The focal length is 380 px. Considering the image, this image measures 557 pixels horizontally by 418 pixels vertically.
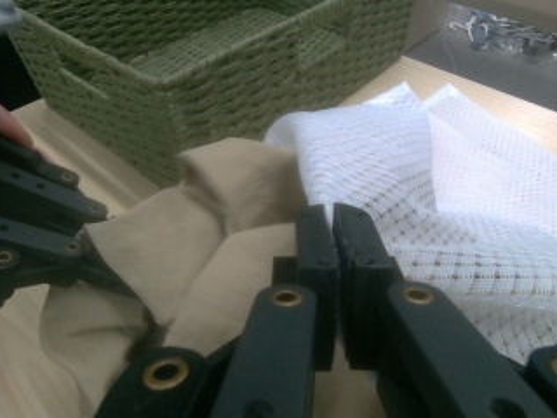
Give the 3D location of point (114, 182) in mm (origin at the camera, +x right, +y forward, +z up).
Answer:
(-153, 359, 25)

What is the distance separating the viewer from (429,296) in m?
0.068

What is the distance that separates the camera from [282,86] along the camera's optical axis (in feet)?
1.113

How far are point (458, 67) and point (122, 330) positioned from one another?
189.6cm

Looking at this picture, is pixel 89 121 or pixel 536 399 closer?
pixel 536 399

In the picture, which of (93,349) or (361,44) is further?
(361,44)

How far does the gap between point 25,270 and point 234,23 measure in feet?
1.706

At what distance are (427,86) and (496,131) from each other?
0.384 feet

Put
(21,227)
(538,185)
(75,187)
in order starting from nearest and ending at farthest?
1. (21,227)
2. (75,187)
3. (538,185)

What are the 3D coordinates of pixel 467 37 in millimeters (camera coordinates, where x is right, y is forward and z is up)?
(962, 1875, 874)

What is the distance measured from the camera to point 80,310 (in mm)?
166

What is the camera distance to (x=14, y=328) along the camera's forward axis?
266 mm

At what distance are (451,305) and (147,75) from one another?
0.247 m

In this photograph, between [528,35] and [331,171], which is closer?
[331,171]

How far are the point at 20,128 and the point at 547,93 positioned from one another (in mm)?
1924

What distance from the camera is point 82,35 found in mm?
432

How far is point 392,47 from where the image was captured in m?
0.470

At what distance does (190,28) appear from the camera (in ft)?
1.739

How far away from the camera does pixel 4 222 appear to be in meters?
0.143

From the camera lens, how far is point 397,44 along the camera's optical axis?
0.476m

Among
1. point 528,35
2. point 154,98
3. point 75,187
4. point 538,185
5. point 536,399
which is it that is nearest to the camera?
point 536,399

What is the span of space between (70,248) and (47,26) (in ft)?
0.829

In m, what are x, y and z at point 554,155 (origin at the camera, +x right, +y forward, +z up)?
(0.261, 0.345, 0.050)
